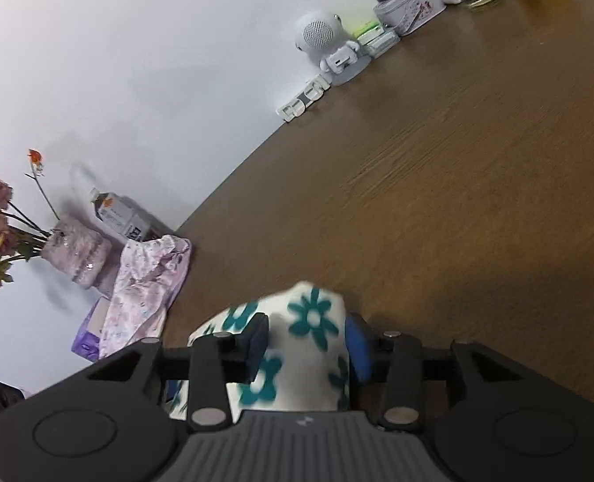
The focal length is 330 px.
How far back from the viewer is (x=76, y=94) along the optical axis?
514 millimetres

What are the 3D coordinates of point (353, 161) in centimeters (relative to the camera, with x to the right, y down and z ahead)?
(5.6, -8.0, 32.1)

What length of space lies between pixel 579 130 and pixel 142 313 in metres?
0.518

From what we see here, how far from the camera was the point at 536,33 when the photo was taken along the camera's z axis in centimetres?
21.2

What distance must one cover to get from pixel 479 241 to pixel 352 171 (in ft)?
0.549

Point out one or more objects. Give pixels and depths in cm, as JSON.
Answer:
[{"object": "bottle", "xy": [122, 216], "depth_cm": 62.0}]

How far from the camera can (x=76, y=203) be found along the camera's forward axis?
2.161 feet

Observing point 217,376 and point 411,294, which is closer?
point 217,376

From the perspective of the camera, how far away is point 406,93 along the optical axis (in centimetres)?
32.6

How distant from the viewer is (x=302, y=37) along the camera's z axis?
452 mm

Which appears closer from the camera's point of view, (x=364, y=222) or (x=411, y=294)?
(x=411, y=294)

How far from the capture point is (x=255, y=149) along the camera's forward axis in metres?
0.610

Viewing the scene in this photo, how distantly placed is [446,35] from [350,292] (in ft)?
1.218

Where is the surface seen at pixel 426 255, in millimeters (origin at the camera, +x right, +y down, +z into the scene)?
(78, 9, 189)

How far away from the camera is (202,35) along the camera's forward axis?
1.606 ft

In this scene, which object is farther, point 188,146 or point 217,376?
point 188,146

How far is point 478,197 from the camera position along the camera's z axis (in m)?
0.182

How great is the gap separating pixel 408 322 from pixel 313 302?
5.5 centimetres
